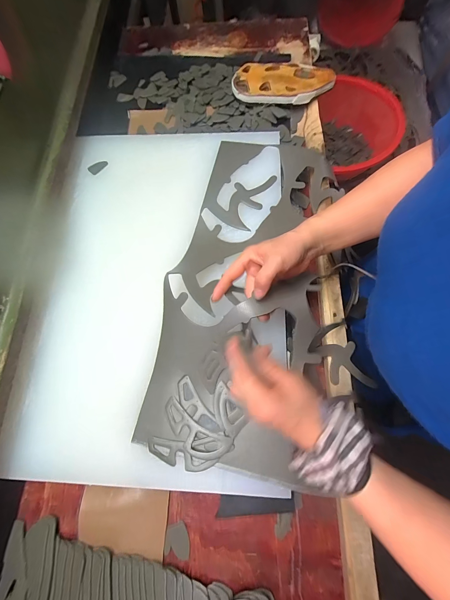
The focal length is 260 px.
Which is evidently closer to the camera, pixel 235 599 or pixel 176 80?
pixel 235 599

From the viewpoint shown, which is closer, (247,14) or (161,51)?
(161,51)

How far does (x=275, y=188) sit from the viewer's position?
45.8 centimetres

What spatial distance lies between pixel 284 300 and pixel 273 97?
1.528ft

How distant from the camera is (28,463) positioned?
0.34 m

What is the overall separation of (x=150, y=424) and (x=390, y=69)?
1.61m

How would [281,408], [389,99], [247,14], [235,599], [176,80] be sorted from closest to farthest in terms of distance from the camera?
[281,408], [235,599], [176,80], [389,99], [247,14]

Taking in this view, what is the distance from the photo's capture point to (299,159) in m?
0.48

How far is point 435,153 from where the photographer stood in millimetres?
305

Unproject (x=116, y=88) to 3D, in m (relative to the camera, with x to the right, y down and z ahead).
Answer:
(-0.251, -0.488, 0.599)

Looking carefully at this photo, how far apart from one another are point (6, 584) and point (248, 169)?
0.69m

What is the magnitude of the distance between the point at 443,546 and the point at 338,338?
23.4cm

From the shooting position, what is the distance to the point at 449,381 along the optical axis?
0.582 ft

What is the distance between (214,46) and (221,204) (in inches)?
18.99

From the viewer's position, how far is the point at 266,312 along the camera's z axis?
0.33 m

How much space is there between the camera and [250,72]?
0.55m

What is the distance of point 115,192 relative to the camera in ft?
1.61

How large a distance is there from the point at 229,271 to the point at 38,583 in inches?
18.25

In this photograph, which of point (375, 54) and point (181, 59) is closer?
point (181, 59)

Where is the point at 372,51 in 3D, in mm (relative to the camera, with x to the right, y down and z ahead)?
(638, -1073, 1119)

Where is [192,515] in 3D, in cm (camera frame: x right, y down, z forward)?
(-4.5, 29.8, 35.9)

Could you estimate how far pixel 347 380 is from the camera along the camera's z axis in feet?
1.24

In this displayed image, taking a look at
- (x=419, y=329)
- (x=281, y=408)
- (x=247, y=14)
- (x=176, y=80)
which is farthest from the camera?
(x=247, y=14)
